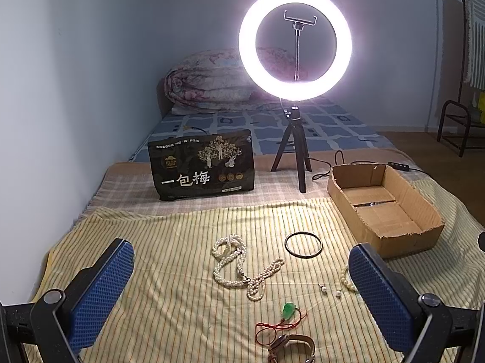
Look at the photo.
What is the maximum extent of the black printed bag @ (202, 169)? I'd put the black printed bag @ (202, 169) at 23.6 cm.
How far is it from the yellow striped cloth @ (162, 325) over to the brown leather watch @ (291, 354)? 18.1 cm
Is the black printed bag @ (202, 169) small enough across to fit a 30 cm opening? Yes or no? Yes
